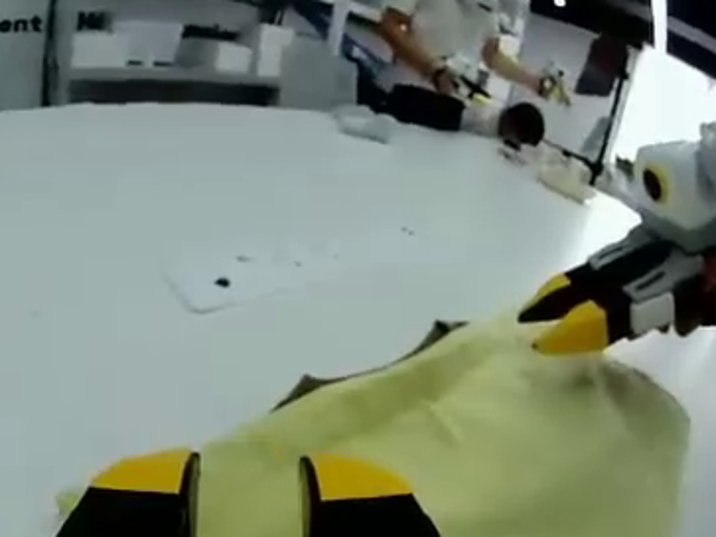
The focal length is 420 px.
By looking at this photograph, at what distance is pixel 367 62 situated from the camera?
3.222 meters

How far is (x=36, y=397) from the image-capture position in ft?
0.452

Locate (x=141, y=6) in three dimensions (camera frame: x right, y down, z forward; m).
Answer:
(-1.131, -1.505, 1.798)

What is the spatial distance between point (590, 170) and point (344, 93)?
1381 millimetres

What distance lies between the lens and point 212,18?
217.5cm

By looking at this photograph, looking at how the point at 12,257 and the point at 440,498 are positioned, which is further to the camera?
the point at 12,257

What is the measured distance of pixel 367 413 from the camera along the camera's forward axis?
0.191 m

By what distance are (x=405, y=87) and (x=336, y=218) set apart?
119.4 centimetres

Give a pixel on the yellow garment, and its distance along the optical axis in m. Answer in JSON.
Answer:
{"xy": [509, 466], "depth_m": 0.193}

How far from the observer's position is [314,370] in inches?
8.64

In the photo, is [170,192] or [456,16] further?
[456,16]

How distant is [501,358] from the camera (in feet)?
0.890

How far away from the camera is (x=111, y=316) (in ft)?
0.655

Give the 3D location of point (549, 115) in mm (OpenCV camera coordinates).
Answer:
(2528, -1873, 4706)

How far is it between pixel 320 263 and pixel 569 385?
21.1 centimetres

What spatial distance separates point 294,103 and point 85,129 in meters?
1.557

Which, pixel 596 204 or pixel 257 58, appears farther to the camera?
pixel 257 58

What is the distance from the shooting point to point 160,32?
1700 millimetres
